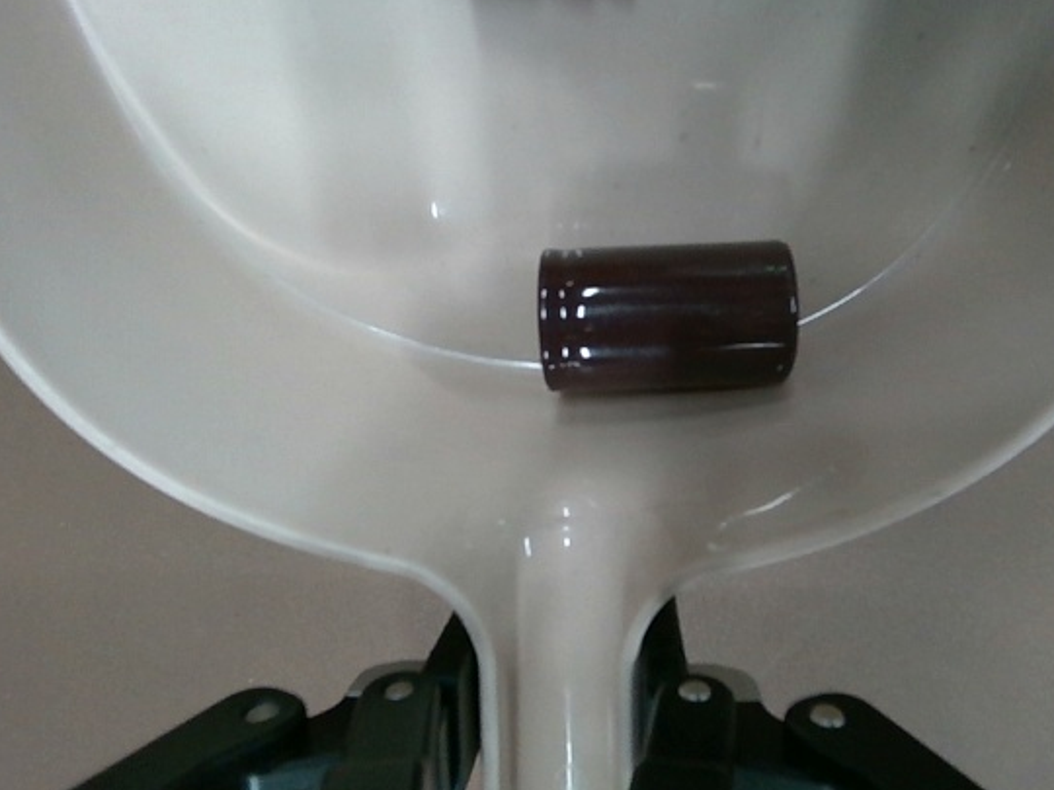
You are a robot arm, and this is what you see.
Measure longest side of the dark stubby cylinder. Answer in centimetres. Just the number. 5.6
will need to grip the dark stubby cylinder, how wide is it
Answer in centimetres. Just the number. 3.2
